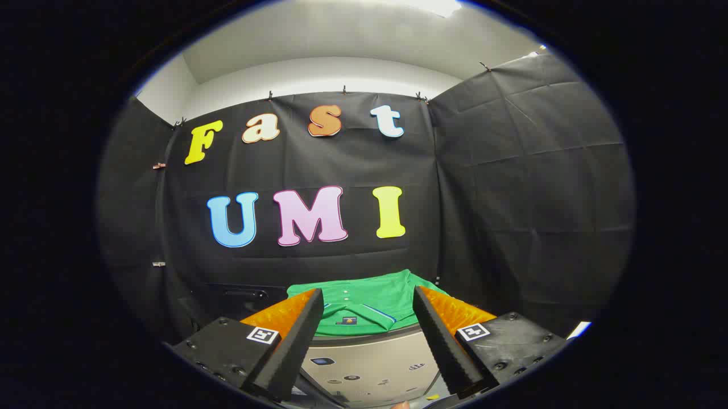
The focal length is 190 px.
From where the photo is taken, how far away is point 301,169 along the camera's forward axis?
2.924 feet

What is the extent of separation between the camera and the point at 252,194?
2.661 feet

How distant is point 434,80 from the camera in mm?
1164

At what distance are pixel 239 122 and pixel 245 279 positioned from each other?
105.1 centimetres

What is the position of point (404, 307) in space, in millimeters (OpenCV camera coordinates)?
(72, 222, 328)

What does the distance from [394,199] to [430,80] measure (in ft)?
4.312

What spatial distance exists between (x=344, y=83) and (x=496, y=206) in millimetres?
1299

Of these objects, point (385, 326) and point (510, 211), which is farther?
point (510, 211)

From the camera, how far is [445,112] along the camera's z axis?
94.0 cm

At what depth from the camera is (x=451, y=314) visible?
0.088 m

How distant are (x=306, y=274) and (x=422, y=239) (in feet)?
2.168

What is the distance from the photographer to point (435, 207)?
3.407 feet

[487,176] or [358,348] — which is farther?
[487,176]

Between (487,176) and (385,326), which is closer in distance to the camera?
(385,326)

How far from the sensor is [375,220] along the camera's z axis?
0.957 meters

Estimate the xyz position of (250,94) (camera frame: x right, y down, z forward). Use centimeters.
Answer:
(-85.7, -97.5, 86.4)

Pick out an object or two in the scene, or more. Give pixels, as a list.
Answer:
- washing machine (369,363)

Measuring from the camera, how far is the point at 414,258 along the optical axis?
39.03 inches
